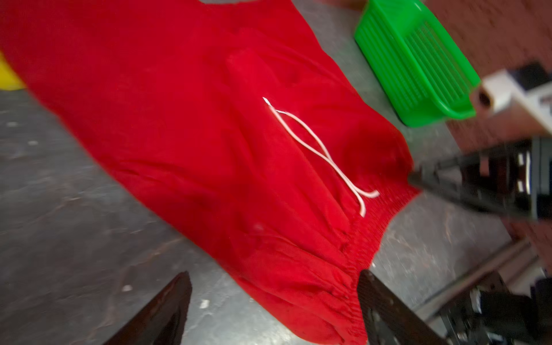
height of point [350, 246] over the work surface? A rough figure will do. about 0.02 meters
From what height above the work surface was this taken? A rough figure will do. about 0.26 meters
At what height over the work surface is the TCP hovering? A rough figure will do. about 0.16 meters
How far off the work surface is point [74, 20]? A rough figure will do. about 0.00 meters
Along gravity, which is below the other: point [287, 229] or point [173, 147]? point [173, 147]
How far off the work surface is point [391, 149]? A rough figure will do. about 0.05 meters
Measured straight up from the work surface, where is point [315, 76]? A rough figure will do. about 0.02 meters
